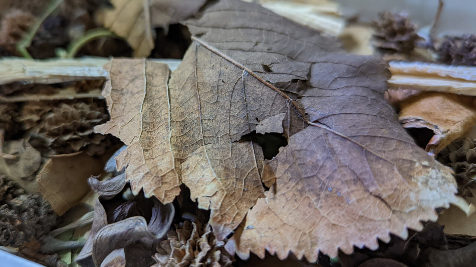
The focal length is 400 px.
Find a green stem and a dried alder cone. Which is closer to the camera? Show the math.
Green stem: at (86, 40), depth: about 12.0 cm
Dried alder cone: at (68, 128), depth: about 9.8 cm
Comparison: 9.8 < 12.0
Closer to the camera: dried alder cone
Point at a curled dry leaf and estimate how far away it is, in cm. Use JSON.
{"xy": [67, 179], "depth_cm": 9.5}
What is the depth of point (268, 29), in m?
0.100
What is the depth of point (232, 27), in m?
0.099
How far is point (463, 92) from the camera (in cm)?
9.6
